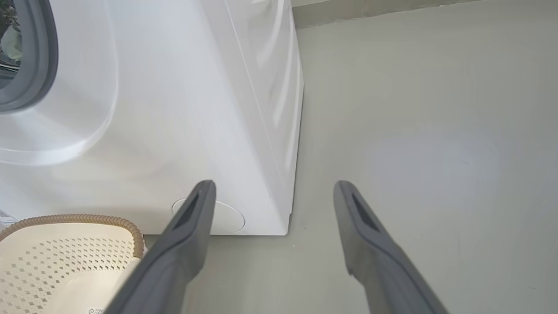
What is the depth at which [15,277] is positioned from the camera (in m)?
0.427

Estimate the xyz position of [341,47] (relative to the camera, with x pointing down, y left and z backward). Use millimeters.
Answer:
(-297, -169, -803)

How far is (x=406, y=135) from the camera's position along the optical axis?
0.546 meters

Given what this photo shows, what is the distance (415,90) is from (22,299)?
2.586ft

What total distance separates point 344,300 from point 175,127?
292 millimetres

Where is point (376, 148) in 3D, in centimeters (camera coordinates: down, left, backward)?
(-1.6, -17.1, -53.8)

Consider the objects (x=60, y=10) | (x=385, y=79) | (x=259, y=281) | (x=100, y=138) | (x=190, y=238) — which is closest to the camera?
(x=190, y=238)

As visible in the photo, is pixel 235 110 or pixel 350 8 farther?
pixel 350 8

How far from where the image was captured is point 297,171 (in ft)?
1.763

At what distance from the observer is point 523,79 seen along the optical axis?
58.0 cm

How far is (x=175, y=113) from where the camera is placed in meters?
0.269

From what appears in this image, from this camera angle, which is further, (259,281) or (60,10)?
(259,281)

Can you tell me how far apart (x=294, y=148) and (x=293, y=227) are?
5.38 inches

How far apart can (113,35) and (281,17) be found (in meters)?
0.306

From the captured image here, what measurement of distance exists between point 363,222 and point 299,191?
42.8cm

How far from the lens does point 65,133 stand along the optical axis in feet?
1.099

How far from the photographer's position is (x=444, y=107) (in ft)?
1.880

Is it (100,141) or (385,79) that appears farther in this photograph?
(385,79)

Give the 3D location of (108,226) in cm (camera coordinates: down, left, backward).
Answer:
(9.3, 22.9, -39.1)

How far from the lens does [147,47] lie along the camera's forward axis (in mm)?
219

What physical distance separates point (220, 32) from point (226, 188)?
0.620ft

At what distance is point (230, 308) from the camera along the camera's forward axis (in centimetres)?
40.2

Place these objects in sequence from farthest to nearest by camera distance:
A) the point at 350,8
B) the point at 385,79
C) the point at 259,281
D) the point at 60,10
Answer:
1. the point at 350,8
2. the point at 385,79
3. the point at 259,281
4. the point at 60,10
